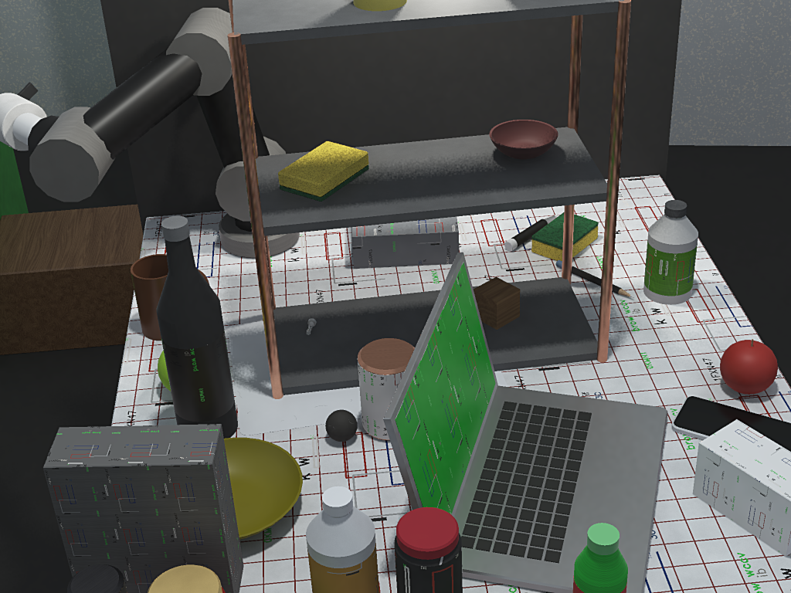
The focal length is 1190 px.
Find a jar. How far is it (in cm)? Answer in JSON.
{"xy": [428, 552], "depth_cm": 116.5}
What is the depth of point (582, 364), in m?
1.60
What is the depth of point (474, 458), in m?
1.43
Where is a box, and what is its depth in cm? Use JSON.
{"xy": [145, 500], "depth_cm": 118.4}
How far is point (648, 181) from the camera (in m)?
2.03
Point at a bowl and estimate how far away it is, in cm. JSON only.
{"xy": [523, 138], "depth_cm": 159.4}
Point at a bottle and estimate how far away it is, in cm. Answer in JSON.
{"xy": [670, 256], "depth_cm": 167.1}
